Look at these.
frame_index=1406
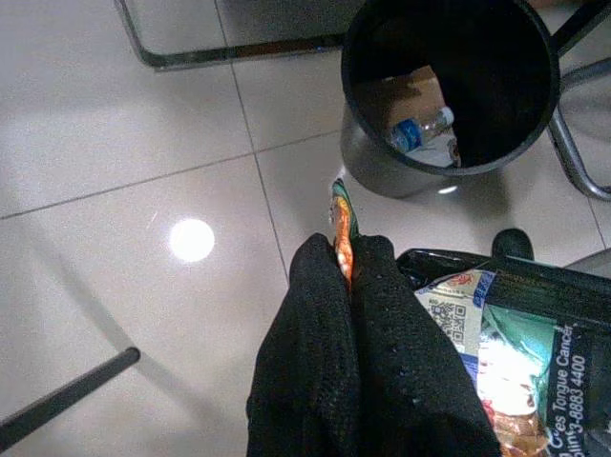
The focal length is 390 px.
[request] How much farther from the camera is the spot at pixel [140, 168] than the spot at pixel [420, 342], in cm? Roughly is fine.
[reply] about 60 cm
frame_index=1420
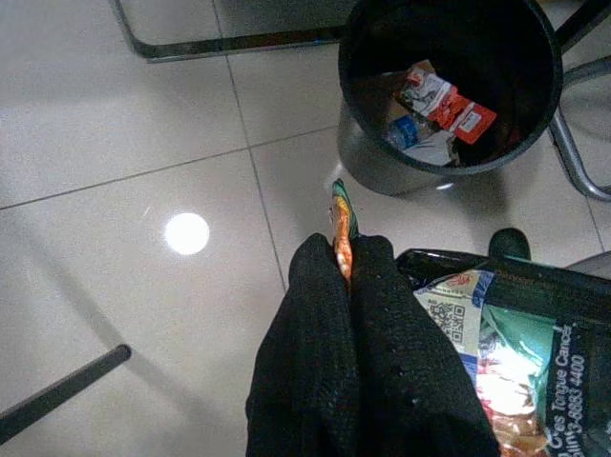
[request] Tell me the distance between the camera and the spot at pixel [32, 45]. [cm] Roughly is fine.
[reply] about 65 cm
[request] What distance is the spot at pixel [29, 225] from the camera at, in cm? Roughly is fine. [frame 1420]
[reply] about 63 cm
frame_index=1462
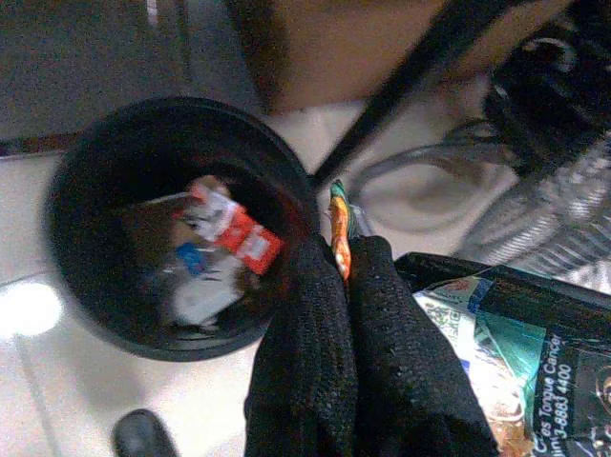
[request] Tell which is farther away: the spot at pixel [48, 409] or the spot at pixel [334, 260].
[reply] the spot at pixel [48, 409]
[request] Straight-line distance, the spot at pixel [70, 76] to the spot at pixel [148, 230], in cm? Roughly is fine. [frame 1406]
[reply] about 31 cm
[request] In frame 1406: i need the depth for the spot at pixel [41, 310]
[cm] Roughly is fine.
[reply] about 63 cm
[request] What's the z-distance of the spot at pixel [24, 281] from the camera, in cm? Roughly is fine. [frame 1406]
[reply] about 64 cm
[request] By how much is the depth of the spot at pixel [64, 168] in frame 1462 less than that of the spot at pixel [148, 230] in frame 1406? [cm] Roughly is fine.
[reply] 30 cm
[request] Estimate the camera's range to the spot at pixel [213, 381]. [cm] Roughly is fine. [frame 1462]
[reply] about 57 cm
